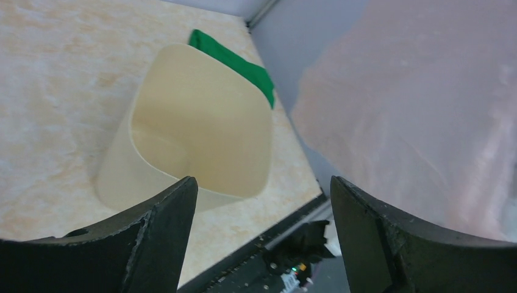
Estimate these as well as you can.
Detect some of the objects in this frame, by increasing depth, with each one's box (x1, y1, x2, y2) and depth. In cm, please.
- cream plastic bin: [96, 44, 272, 212], 51.7 cm
- green cloth: [188, 29, 274, 109], 86.0 cm

